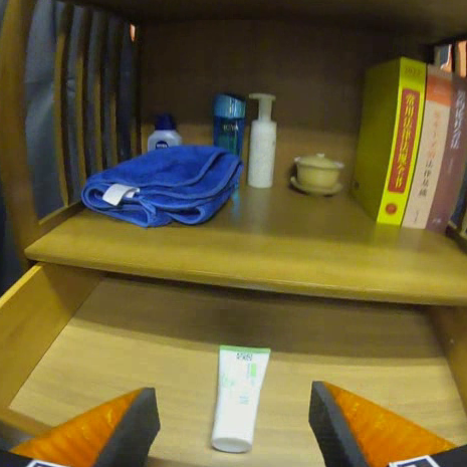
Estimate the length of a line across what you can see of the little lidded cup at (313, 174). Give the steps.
Actual span ≈ 9.4 cm
Endpoints: (290, 173), (342, 176)
Span in pixels = √((342 - 290)² + (176 - 173)²) = 52 px
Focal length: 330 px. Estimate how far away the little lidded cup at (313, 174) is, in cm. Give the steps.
Depth = focal length × actual span / span in pixels = 330 × 9.4 / 52 = 59.7 cm
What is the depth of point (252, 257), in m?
0.350
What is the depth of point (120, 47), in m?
0.419
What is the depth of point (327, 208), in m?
0.513
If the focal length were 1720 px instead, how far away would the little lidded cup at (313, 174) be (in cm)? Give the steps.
Depth = focal length × actual span / span in pixels = 1720 × 9.4 / 52 = 310.9 cm
